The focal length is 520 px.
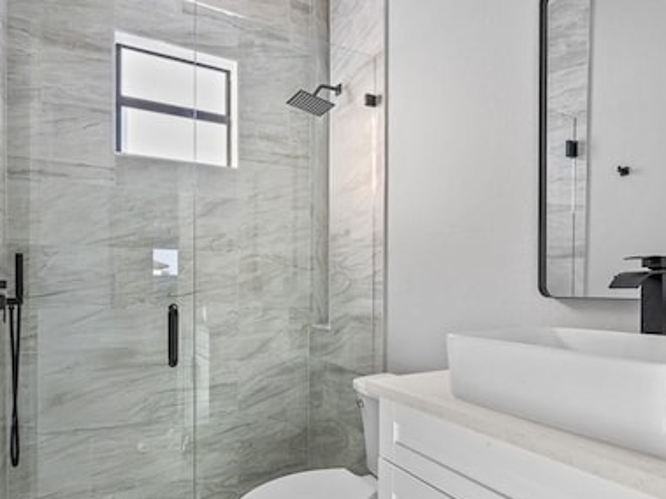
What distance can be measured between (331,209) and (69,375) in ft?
4.19

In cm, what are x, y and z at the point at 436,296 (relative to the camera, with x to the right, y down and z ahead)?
(37, 17, 181)

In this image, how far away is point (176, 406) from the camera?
82.4 inches

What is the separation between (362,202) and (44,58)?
51.9 inches

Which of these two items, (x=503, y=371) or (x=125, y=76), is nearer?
(x=503, y=371)

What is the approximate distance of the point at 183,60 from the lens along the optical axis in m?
2.21

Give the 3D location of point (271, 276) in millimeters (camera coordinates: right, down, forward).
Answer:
(-271, 128, 2330)

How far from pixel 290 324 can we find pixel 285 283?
19cm

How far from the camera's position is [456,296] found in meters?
1.72

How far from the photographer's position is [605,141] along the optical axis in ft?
4.17

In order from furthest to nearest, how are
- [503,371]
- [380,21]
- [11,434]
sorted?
[380,21] → [11,434] → [503,371]

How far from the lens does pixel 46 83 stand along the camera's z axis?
2.01 metres

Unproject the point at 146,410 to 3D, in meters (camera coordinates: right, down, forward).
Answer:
(-0.74, 0.64, 2.04)

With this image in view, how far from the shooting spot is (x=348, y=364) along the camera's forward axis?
2.23m

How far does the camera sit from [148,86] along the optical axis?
7.07 feet

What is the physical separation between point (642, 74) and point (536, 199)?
0.38 metres

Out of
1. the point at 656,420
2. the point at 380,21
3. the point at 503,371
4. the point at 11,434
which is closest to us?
the point at 656,420

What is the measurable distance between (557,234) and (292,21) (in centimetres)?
214

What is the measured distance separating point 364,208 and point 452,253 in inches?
24.3

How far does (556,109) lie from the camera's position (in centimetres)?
139

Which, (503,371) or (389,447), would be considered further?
(389,447)

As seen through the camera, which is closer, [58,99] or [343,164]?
[58,99]

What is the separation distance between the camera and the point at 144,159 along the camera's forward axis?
2109 mm
